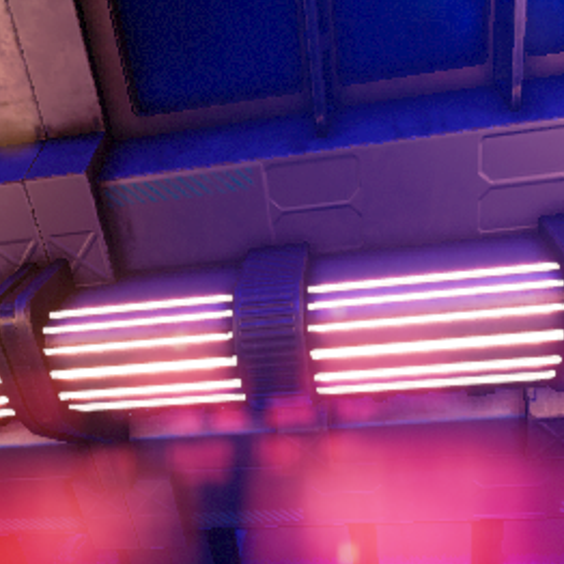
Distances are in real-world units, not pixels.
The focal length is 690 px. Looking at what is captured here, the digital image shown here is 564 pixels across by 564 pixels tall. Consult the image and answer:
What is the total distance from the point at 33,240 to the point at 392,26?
2739 mm

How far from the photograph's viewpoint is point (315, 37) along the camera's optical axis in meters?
4.47

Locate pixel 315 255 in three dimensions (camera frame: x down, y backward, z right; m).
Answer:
(-0.13, -4.78, 0.21)

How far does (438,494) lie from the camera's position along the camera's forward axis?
5.37m

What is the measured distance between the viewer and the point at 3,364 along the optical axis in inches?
167

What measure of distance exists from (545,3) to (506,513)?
3.57 m

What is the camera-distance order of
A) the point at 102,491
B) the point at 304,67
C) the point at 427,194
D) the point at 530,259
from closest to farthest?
the point at 530,259
the point at 427,194
the point at 304,67
the point at 102,491

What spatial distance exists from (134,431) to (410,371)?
2503 millimetres

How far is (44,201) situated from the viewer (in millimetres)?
4674

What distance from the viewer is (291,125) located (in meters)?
4.88

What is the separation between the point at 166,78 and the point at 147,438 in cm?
265

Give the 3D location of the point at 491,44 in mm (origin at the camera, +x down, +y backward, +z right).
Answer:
(-1393, -4770, 1284)

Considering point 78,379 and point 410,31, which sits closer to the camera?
point 78,379

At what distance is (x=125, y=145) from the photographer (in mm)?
5090

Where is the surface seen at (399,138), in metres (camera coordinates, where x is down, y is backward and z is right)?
(-0.80, -4.49, 0.69)

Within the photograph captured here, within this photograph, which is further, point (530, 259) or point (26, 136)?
point (26, 136)

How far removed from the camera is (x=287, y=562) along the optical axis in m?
6.70

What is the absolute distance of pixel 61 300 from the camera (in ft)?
15.1

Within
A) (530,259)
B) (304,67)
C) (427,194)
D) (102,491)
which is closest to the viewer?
(530,259)

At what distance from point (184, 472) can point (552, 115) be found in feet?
12.0

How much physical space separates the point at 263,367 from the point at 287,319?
0.32 m

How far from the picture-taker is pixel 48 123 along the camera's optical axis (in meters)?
5.06

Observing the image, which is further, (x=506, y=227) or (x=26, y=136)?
(x=26, y=136)
